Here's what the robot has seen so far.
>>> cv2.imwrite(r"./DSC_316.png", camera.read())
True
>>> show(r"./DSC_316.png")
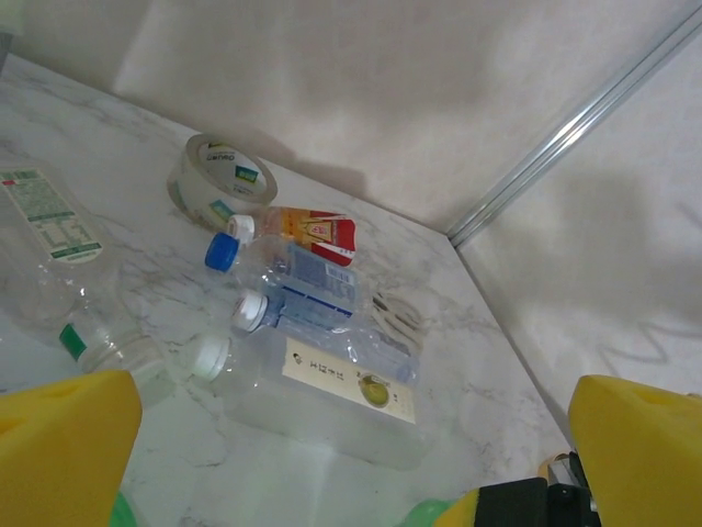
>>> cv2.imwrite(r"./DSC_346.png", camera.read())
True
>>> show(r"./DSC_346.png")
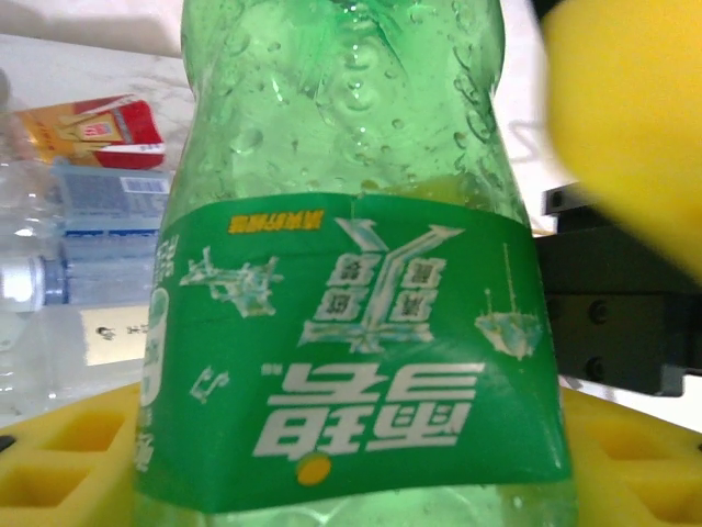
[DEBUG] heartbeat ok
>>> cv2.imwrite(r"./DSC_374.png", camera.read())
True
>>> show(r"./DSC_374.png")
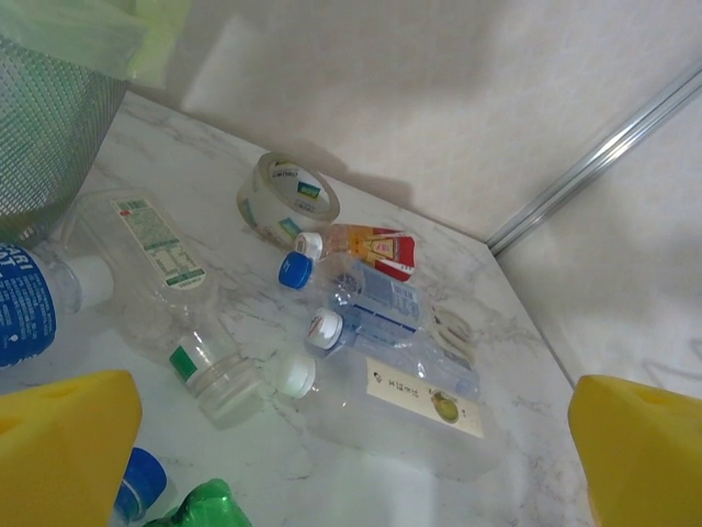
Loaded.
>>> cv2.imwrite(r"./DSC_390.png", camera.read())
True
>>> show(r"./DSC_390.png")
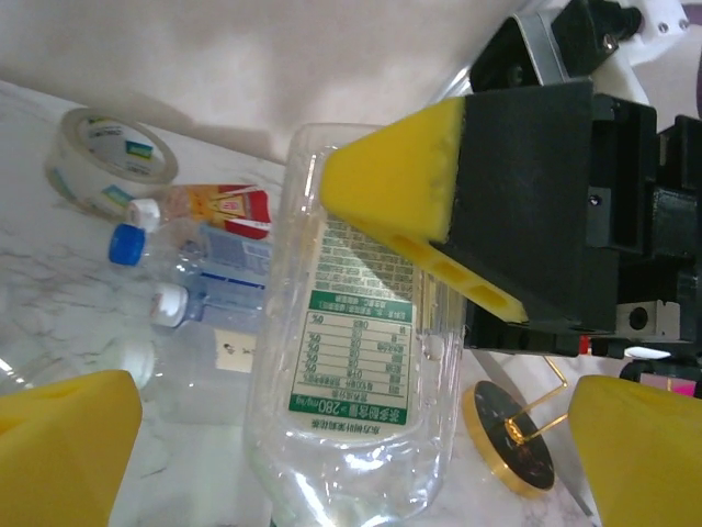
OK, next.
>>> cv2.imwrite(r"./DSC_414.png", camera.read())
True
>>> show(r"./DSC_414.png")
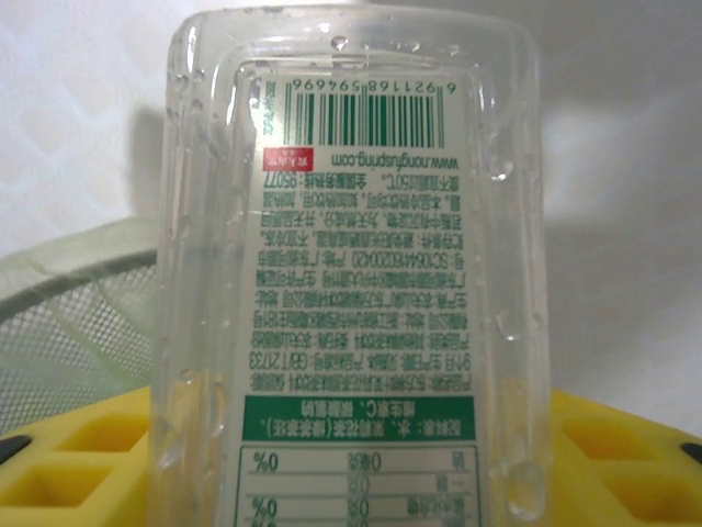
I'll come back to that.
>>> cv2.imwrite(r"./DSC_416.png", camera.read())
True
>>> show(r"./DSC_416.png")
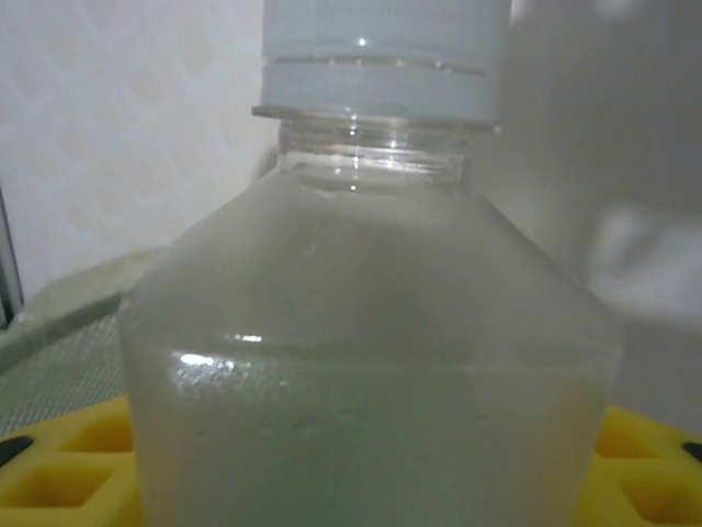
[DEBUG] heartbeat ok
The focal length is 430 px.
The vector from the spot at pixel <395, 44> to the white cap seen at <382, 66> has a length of 0.4 centimetres.
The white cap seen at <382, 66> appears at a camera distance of 7.2 centimetres.
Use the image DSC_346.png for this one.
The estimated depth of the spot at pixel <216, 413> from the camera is 4.9 centimetres.
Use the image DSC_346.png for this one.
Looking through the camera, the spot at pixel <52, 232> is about 25.9 centimetres away.
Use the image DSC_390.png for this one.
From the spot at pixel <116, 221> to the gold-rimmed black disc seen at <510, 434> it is 51.9 centimetres.
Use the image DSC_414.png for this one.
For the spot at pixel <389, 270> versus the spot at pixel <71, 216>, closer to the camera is the spot at pixel <389, 270>.
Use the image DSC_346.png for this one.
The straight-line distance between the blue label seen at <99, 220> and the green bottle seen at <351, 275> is 27.5 centimetres.
